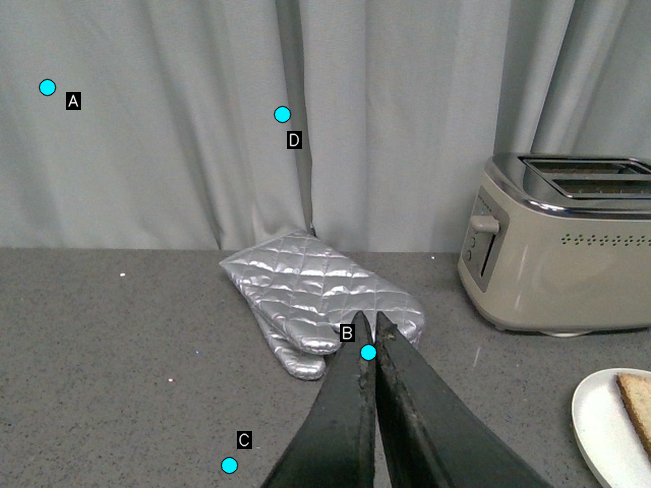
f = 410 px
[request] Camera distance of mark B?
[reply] 3.2 inches
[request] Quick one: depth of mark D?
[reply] 21.1 inches
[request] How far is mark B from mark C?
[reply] 13.4 inches
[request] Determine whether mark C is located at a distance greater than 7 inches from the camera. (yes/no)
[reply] Yes
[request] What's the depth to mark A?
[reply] 20.4 inches
